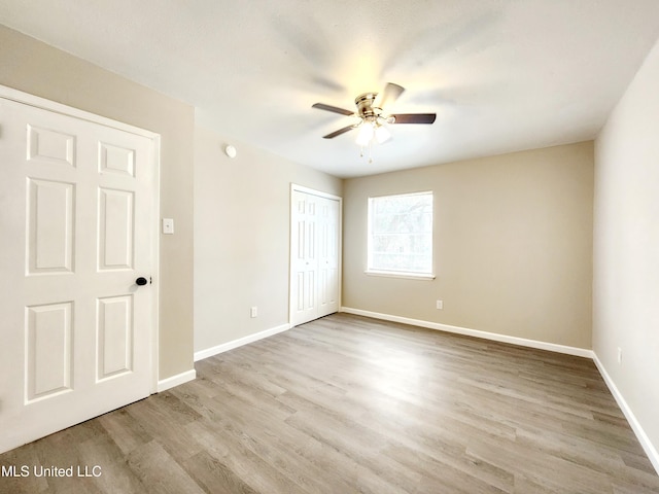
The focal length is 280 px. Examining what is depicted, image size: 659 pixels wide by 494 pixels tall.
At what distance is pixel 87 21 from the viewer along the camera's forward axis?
5.09ft

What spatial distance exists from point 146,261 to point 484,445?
2.68 m

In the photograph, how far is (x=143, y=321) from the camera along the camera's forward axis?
2.17 metres

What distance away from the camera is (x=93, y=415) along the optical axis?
6.34 feet

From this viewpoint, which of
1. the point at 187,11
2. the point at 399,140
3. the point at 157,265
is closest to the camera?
the point at 187,11

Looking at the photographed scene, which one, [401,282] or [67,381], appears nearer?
[67,381]

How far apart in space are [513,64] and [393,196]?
2718mm

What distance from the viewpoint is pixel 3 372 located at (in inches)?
62.7

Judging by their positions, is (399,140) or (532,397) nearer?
(532,397)

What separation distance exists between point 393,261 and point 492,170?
1904 mm

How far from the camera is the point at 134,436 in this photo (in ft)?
5.79

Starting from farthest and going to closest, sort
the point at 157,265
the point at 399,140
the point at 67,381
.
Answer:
the point at 399,140, the point at 157,265, the point at 67,381

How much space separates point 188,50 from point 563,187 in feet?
12.9

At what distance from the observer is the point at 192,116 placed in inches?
98.2

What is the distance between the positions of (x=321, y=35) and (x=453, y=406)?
2.69 metres

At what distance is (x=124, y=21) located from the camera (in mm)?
1544

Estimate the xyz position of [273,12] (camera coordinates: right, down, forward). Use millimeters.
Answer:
(-294, -1226, 1463)

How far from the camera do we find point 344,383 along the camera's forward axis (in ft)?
8.17

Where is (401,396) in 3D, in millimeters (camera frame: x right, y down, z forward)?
(582, 1219, 2273)

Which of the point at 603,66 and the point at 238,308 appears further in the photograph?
the point at 238,308

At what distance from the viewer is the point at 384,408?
2113mm

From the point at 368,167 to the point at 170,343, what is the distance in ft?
11.2

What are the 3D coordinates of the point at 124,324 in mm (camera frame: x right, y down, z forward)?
(-1526, 577, 2076)
